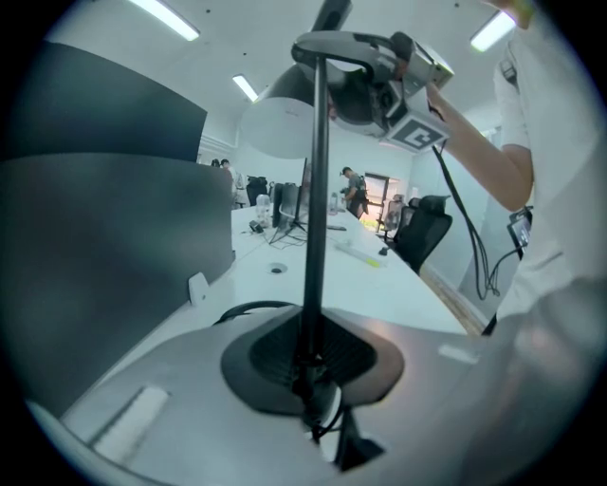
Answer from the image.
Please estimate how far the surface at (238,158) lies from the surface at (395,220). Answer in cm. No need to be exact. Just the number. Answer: 480
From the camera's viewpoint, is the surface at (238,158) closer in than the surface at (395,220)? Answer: Nope.
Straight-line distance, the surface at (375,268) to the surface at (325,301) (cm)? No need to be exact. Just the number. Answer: 28
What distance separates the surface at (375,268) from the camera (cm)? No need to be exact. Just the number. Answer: 49
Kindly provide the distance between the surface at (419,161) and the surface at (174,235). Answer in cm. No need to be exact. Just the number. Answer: 473
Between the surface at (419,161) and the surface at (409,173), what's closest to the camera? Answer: surface at (419,161)
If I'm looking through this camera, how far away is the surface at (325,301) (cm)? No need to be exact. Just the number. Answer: 30
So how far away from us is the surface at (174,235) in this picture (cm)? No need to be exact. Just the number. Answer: 18
